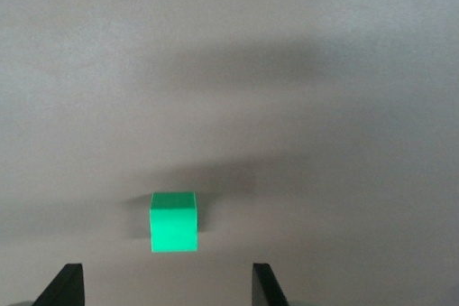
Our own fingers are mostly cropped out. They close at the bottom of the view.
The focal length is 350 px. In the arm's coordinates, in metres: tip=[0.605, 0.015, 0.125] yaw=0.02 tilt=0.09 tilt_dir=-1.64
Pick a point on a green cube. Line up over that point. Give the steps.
Green cube: pixel (173, 221)
Spot straight below the gripper: (175, 222)
Offset right in the image ≈ -0.001 m
Offset up in the image ≈ 0.001 m
Image right, in the arm's axes = (cos(yaw), sin(yaw)) = (cos(0.02), sin(0.02)) = (1.000, 0.020)
Image up, in the arm's axes = (-sin(yaw), cos(yaw)) = (-0.020, 1.000)
Move = offset right × image right + offset up × image up = -0.001 × (1.000, 0.020) + 0.001 × (-0.020, 1.000) = (-0.001, 0.001) m
New position = tip + move = (0.605, 0.015) + (-0.001, 0.001) = (0.604, 0.016) m
Length of the move = √((-0.001)² + 0.001²) = 0.001 m
Already lined up (within 0.02 m)? 0.001 < 0.02, so yes
